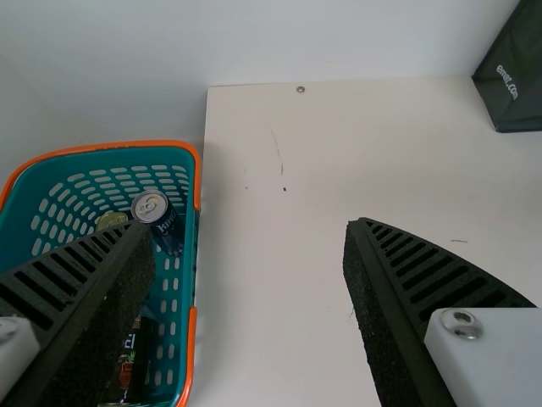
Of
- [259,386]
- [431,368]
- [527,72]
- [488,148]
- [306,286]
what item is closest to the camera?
[431,368]

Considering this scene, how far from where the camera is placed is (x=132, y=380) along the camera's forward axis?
18.36 inches

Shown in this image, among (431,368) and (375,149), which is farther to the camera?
(375,149)

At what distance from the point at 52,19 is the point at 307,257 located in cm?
51.1

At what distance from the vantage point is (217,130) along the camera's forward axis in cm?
56.3

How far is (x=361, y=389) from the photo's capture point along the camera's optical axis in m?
0.38

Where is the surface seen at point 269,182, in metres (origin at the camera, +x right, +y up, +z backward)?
(-0.002, 0.024, -0.513)

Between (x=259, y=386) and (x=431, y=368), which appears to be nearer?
(x=431, y=368)

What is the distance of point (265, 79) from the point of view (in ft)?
1.97

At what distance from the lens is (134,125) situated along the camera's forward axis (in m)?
0.68

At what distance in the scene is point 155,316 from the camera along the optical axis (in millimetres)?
552

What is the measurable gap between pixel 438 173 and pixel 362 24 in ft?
0.85

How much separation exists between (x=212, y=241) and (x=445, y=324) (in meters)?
0.43

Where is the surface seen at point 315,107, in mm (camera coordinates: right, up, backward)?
(78, 159, -579)

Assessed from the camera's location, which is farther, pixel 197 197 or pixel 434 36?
pixel 434 36

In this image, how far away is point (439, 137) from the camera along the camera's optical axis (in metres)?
0.54

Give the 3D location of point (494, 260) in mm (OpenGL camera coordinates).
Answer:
(305, -85, -446)

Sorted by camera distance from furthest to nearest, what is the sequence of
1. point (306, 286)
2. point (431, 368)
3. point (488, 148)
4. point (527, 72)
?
point (488, 148), point (527, 72), point (306, 286), point (431, 368)

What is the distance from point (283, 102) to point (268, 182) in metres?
0.17

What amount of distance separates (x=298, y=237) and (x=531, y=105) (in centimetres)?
41.3

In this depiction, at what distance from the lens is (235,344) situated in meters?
0.41

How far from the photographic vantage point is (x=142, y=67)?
22.21 inches

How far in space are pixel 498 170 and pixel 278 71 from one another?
0.39 m
